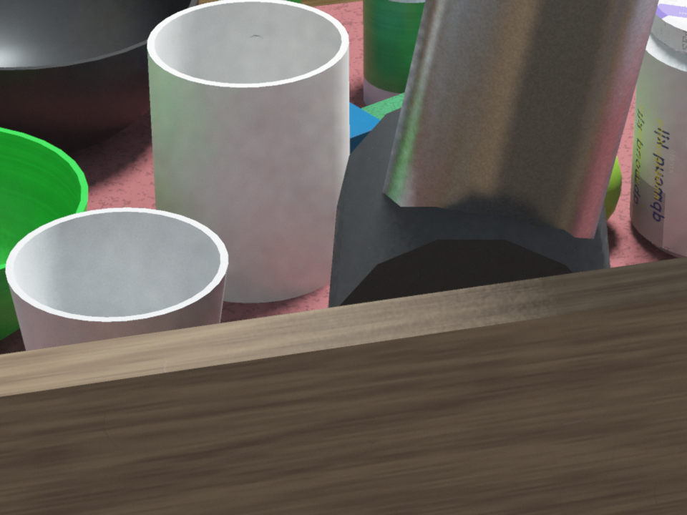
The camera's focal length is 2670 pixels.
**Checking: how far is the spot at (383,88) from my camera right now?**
approx. 1.38 m

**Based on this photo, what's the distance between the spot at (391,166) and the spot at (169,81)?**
approx. 0.20 m

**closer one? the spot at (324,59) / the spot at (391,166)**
the spot at (391,166)

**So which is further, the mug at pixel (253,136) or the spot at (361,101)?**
the spot at (361,101)

